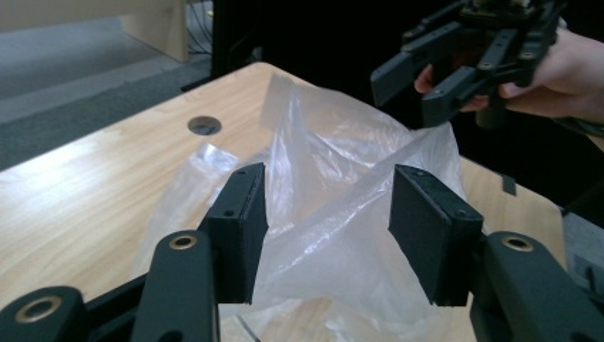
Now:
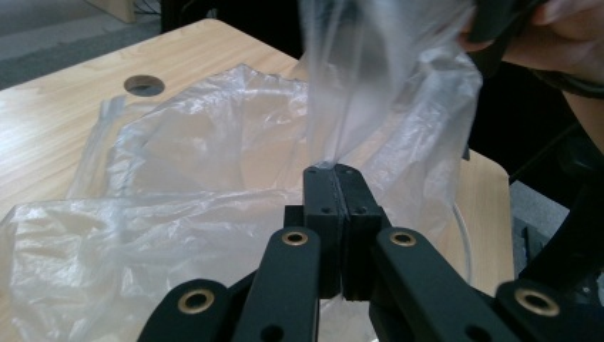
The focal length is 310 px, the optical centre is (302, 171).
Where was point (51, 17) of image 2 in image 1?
[120, 61]
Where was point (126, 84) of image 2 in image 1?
[189, 125]
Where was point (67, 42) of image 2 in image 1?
[131, 81]
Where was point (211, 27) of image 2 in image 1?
[261, 70]
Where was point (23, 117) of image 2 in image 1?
[109, 155]
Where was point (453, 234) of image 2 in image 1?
hidden
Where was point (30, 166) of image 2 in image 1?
[115, 197]
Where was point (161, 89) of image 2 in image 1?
[218, 128]
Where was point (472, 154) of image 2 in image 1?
[518, 189]
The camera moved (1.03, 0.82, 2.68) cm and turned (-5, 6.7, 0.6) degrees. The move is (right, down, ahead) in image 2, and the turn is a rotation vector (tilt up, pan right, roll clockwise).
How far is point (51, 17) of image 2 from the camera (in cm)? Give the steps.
Same point in image 1: (120, 61)
Lens distortion: small
Without the rotation = (120, 61) rotated by (5, -6.7, -0.6) degrees = (58, 21)
Shift in x = 58 - 51 = 7 px, too small to triangulate
Depth ≈ 157.7 cm
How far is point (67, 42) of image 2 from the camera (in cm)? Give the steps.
Same point in image 1: (131, 81)
Lens distortion: small
Without the rotation = (131, 81) rotated by (5, -6.7, -0.6) degrees = (72, 45)
Shift in x = 72 - 67 = 5 px, too small to triangulate
Depth ≈ 148.2 cm
